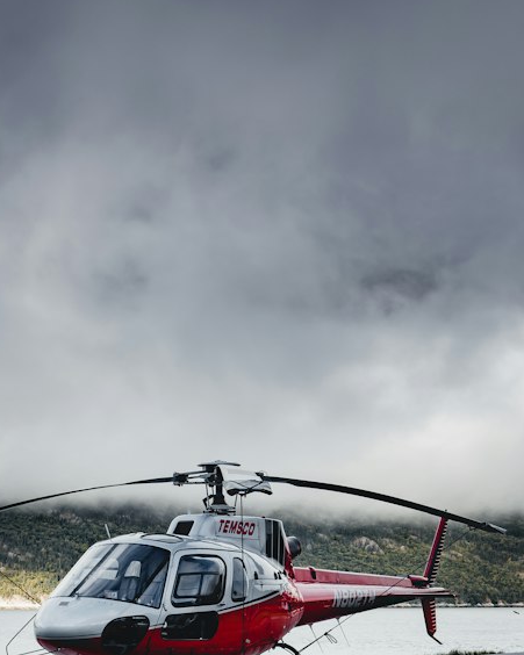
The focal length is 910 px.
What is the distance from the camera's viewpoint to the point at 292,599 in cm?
1665

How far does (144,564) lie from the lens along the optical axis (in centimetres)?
1400

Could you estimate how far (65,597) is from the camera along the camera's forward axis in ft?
44.6

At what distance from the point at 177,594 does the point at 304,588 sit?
190 inches

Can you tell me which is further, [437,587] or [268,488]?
[437,587]

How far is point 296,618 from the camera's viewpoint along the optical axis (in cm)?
1707

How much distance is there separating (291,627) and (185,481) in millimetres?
3430

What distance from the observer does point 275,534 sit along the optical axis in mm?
17456

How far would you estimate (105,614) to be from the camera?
13.1 metres

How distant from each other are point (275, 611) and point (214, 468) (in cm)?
275

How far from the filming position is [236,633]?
14708 millimetres

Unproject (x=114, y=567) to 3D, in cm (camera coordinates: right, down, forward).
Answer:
(-232, 382, 1398)

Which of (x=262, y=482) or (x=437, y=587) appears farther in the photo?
(x=437, y=587)

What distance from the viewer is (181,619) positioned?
45.4 ft

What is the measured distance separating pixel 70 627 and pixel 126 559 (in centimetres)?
151

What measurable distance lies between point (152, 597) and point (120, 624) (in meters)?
0.76

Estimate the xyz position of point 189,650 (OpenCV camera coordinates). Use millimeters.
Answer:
(-1143, 5160, 14014)

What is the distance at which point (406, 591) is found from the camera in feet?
70.9

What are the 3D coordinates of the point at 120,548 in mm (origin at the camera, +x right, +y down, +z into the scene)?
(-2273, 3594, 14259)

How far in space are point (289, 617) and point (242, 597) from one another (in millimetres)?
2101
